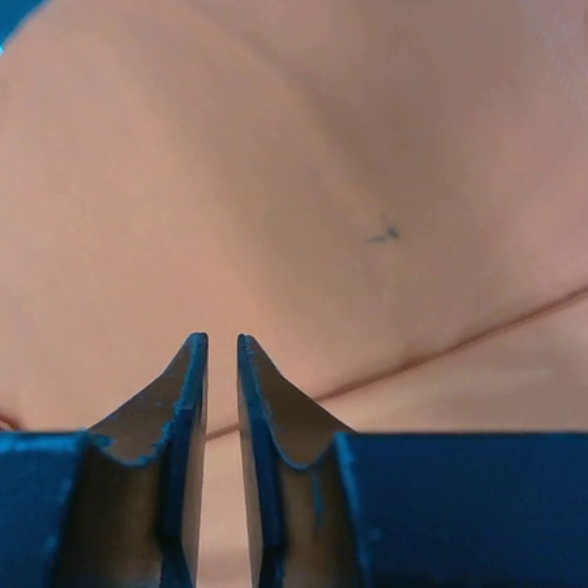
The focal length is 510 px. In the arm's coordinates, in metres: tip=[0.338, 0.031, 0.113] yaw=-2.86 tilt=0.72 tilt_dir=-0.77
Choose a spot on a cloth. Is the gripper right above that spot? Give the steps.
Cloth: at (368, 167)
Going straight down, the gripper lands at: (307, 273)
Error right in the picture ≈ 0.025 m
Error up in the picture ≈ 0.048 m
Picture right, in the arm's axes = (cos(yaw), sin(yaw)) = (cos(-2.86), sin(-2.86)) = (-0.961, -0.278)
Picture up, in the arm's axes = (-sin(yaw), cos(yaw)) = (0.278, -0.961)
Move = error right · picture right + error up · picture up = 0.025 · (-0.961, -0.278) + 0.048 · (0.278, -0.961) = (-0.011, -0.053) m
New position = tip + move = (0.338, 0.031) + (-0.011, -0.053) = (0.327, -0.022) m
Distance to move = √((-0.011)² + (-0.053)²) = 0.054 m
Lined up (within 0.02 m)? 0.054 ≥ 0.02, so no
